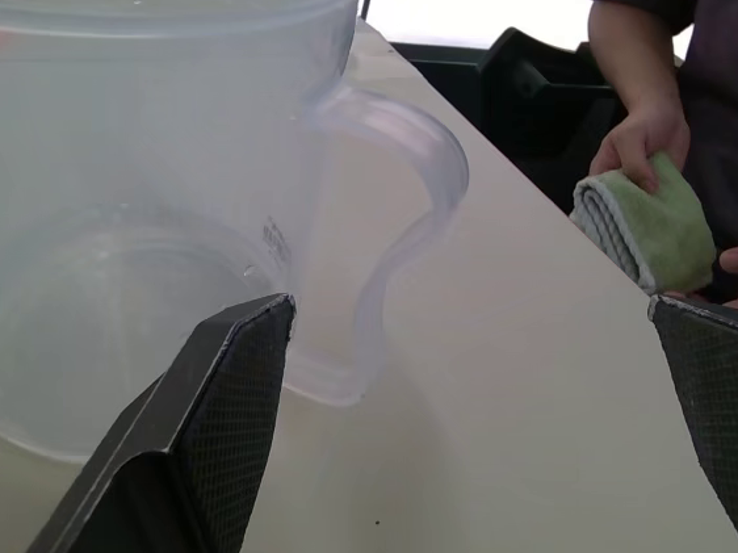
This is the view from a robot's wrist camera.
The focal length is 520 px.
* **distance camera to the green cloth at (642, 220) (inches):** 18
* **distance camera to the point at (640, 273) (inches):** 18
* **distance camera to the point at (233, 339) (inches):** 3
